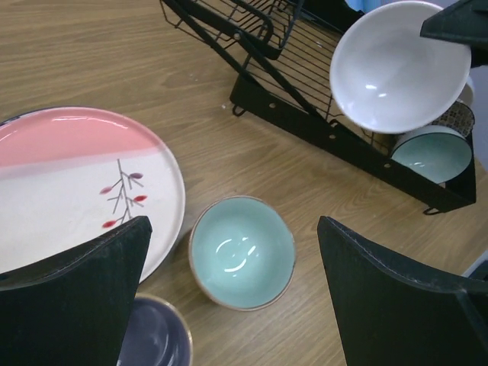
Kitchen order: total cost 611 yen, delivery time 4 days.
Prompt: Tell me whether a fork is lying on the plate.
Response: No, there is no fork on the plate.

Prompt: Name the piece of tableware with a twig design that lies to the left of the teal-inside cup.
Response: the pink-and-white plate

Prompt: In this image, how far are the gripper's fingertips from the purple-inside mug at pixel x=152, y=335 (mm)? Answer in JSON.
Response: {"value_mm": 225}

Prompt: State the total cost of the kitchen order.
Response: The total cost of the kitchen order is 611 yen.

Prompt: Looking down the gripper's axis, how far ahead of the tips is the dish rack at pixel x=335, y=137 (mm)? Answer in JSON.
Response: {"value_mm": 239}

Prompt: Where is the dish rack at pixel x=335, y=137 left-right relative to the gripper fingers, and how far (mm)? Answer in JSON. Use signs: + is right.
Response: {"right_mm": 132}

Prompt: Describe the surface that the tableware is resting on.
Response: The tableware is on a brown wooden surface.

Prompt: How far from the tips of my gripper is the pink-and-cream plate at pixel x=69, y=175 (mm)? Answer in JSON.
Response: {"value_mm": 232}

